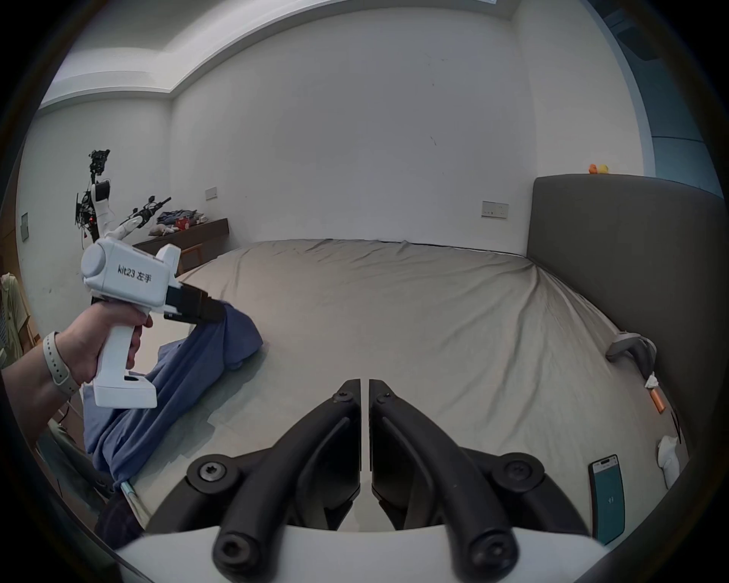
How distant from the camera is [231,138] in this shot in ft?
3.914

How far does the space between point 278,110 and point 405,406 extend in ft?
5.685

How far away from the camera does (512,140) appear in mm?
856

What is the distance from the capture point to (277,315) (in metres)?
0.553

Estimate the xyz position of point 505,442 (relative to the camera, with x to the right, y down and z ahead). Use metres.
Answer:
(0.201, 0.215, 0.213)

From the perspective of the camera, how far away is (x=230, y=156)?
126.5 cm

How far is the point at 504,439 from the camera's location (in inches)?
8.62

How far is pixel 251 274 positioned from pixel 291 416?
0.739m

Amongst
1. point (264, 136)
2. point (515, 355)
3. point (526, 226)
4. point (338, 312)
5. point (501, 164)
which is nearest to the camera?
point (515, 355)

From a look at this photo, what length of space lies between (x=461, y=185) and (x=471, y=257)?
440 mm

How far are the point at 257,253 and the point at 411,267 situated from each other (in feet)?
2.940

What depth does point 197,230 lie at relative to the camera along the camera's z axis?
1.246m

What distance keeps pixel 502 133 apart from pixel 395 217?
2.862 feet

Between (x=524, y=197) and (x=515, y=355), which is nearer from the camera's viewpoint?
(x=515, y=355)

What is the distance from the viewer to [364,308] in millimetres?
579

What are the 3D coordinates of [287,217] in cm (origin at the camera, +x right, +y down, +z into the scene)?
(-53.5, -52.1, 138.8)

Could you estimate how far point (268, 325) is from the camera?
20.08 inches

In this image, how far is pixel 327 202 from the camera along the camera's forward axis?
1288 millimetres

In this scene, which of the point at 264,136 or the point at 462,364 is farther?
the point at 264,136

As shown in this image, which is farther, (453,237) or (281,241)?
(281,241)

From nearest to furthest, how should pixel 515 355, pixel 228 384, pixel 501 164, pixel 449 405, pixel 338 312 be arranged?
pixel 449 405 < pixel 228 384 < pixel 515 355 < pixel 338 312 < pixel 501 164

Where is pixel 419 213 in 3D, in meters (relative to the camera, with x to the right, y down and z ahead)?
(0.326, -0.464, 1.194)

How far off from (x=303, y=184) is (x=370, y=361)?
4.179 feet
